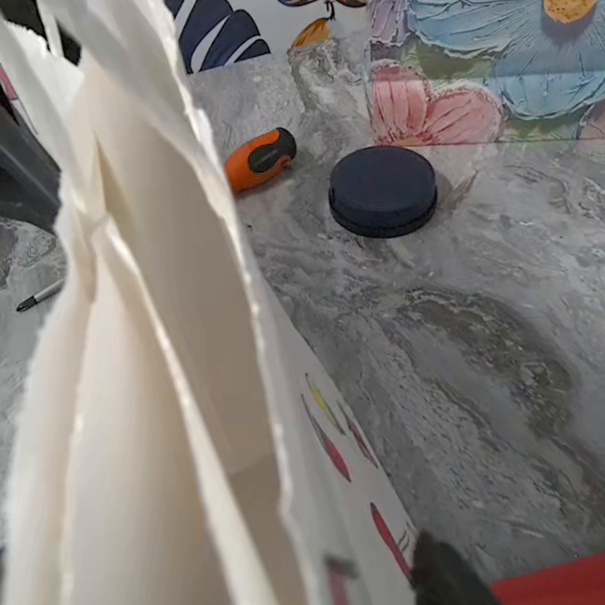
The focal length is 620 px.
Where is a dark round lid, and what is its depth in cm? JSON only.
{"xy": [379, 189], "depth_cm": 47.3}
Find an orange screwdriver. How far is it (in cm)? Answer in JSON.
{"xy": [262, 158], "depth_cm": 52.2}
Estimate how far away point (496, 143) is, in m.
0.519
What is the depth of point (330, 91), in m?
0.630
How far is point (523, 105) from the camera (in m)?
0.495
